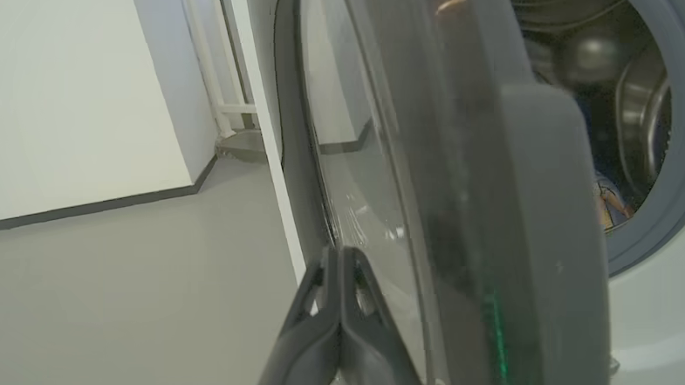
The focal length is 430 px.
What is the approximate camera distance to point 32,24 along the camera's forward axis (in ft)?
4.15

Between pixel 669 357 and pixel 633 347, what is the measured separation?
0.03 meters

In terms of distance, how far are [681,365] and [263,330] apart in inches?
26.78

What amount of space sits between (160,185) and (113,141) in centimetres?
21.8

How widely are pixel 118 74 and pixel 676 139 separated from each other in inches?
58.09

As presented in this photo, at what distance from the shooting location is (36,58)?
130.6cm

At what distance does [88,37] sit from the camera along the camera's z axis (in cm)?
129.3

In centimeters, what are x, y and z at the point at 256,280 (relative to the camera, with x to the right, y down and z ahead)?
(-20.7, 21.4, 102.5)

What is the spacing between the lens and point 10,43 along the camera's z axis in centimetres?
128.2

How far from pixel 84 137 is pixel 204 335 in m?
0.96

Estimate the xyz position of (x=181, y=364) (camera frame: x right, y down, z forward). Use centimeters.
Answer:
(-30.0, 32.3, 79.1)

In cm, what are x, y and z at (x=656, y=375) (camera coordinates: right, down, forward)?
(24.8, 14.5, 34.0)

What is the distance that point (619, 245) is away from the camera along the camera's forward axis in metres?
0.33

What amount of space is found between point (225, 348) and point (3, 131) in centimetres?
118.6

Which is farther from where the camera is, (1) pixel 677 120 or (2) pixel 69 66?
(2) pixel 69 66

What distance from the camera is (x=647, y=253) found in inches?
12.88

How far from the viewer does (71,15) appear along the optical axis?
126.7 cm

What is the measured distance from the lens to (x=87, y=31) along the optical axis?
50.62 inches

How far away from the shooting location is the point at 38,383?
0.78 m
